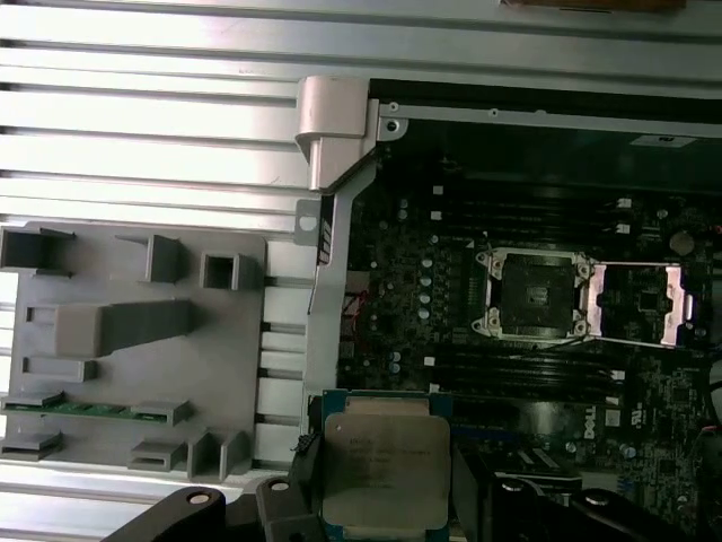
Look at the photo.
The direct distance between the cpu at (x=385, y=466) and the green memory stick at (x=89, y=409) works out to 32.4cm.
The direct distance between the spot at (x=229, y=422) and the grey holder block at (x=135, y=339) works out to 12.6cm.
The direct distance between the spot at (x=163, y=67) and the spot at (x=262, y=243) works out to 18.6cm.
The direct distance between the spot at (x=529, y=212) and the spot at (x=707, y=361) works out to 18.6cm.
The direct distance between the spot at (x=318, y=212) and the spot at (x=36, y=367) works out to 31.3cm.
